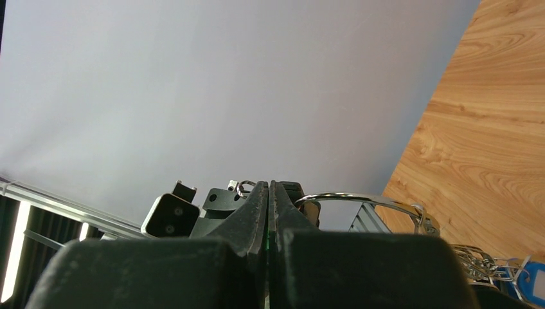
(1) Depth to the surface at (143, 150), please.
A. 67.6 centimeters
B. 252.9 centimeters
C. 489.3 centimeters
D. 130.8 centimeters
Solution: A.
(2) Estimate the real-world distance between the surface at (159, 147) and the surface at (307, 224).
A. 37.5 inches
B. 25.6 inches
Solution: B.
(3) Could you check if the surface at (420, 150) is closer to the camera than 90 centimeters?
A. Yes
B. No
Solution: A.
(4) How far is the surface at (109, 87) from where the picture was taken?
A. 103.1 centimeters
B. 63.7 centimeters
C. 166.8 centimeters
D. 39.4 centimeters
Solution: B.
